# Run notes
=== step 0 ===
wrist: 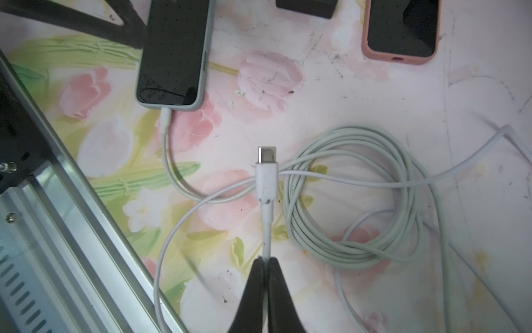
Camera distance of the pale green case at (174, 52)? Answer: 21.2 centimeters
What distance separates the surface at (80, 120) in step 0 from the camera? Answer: 21.7 centimeters
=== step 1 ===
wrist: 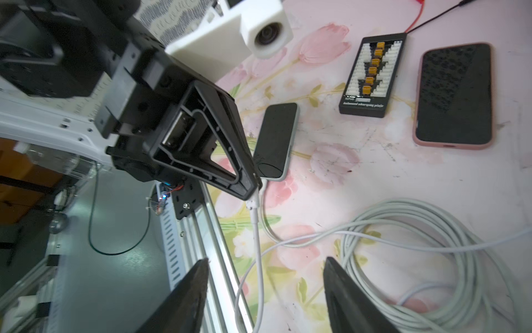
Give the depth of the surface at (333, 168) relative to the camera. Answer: 29.1 centimeters
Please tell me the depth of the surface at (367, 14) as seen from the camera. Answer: 38.4 centimeters
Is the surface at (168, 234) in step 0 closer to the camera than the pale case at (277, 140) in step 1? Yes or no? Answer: yes
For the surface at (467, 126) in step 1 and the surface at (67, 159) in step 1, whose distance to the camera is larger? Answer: the surface at (67, 159) in step 1
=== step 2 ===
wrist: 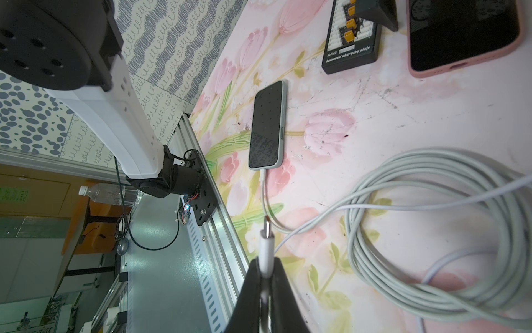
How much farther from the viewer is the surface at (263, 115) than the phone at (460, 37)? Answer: 17.0 centimeters
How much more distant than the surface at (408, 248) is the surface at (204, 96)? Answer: 40.7 centimeters
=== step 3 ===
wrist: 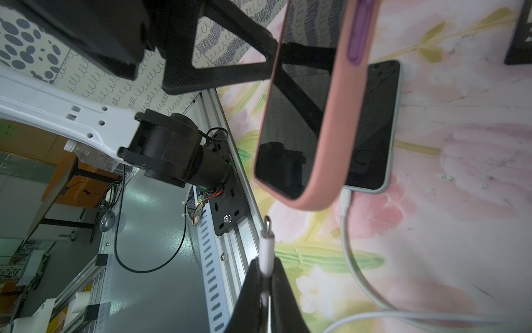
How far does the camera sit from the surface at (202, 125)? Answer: 46.8 centimeters
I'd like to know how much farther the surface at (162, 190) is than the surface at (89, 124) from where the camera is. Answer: 26.3 centimeters
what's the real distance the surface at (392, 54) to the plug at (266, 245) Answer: 27.6 centimeters
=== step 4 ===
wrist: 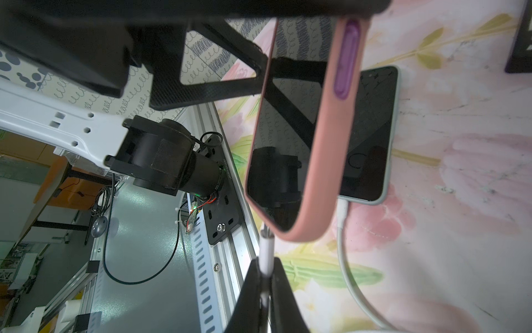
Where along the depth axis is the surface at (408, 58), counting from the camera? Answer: 21.6 centimeters
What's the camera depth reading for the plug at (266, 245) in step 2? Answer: 7.6 centimeters
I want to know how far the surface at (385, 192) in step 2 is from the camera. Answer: 19.4 centimeters
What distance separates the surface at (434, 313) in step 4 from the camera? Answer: 13.8 centimeters
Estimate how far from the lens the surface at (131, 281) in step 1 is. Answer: 38.4 centimeters
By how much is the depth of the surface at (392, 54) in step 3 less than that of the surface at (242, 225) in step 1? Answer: 9.2 centimeters
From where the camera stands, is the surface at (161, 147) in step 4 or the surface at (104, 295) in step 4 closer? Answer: the surface at (161, 147) in step 4
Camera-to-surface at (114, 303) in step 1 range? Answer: 38.2 centimeters
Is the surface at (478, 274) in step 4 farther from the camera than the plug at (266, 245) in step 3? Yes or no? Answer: yes
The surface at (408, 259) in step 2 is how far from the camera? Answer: 17.1 centimeters
